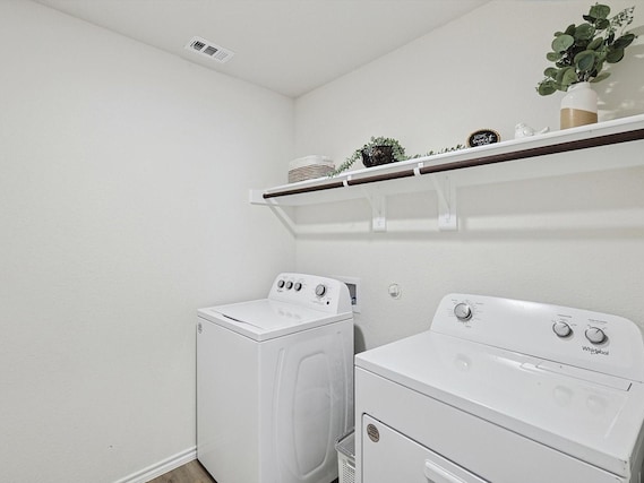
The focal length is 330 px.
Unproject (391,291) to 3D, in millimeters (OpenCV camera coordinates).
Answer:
(384, 281, 1861)

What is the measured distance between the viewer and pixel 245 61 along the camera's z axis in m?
1.95

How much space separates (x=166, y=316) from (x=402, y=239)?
54.8 inches

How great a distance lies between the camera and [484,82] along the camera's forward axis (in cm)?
154

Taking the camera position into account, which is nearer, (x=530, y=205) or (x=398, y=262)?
(x=530, y=205)

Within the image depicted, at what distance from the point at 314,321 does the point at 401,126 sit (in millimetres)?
1174

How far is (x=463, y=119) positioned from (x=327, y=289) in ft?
3.63

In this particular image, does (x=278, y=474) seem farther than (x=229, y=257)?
No

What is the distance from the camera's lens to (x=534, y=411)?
0.82 meters

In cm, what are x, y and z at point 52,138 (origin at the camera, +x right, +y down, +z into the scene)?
(-125, -48, 146)

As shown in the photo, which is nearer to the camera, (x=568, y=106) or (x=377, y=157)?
(x=568, y=106)

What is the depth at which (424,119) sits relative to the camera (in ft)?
5.73

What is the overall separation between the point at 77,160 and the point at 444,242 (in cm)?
184

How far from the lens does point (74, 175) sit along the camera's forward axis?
1517mm

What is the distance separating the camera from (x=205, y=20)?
5.15ft

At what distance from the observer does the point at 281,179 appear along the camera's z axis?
2416mm

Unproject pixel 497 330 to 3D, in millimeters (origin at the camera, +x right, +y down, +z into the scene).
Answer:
(674, 346, 1297)

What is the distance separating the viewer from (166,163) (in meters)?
1.82

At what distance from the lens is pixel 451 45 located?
1.65m

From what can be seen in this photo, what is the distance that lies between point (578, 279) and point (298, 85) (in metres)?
1.96

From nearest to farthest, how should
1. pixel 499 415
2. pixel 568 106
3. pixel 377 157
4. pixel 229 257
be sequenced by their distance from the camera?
pixel 499 415 → pixel 568 106 → pixel 377 157 → pixel 229 257

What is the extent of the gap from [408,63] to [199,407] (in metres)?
2.28

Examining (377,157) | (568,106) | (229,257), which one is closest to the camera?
(568,106)
